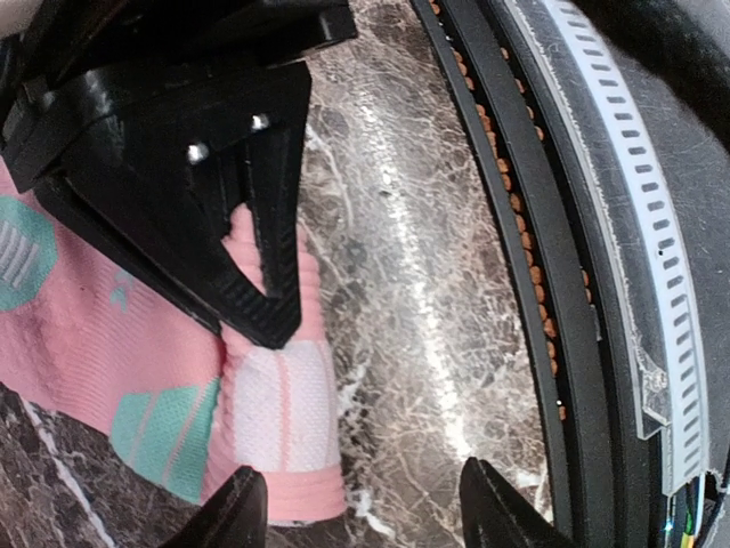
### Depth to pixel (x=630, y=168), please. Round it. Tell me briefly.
It's roughly 17 cm from the lens.

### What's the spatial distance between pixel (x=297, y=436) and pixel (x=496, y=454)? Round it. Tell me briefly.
They're about 9 cm apart.

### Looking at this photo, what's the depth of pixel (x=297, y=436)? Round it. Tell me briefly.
Its depth is about 10 cm.

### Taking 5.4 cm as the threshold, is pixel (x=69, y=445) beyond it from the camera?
yes

